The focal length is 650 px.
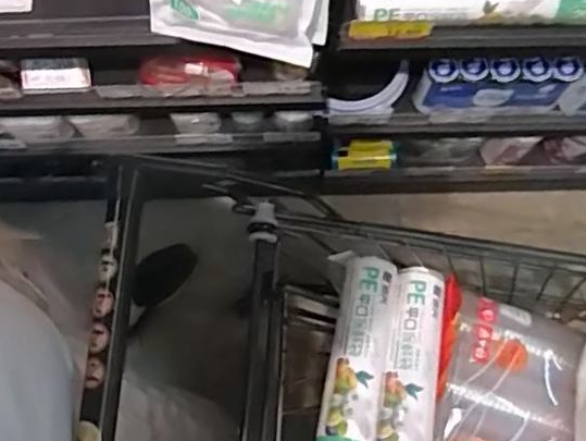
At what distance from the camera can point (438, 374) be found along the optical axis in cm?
65.6

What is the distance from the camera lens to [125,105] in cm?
89.7

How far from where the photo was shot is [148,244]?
4.455 ft

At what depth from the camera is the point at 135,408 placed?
1.962 ft

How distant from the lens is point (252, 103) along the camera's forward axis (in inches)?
35.39

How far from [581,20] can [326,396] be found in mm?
500

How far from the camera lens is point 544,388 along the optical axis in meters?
0.662

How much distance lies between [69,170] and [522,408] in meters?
0.929

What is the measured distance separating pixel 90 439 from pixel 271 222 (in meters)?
0.202

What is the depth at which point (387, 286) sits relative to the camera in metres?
0.653

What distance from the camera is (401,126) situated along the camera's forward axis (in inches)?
40.17

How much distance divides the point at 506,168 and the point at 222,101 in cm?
65.0

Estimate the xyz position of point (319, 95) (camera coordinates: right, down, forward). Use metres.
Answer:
(0.035, -0.174, 0.887)

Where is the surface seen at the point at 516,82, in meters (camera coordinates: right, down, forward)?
(0.318, -0.198, 0.922)

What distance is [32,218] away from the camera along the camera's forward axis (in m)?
1.444

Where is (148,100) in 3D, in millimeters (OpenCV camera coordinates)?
(-203, -168, 893)
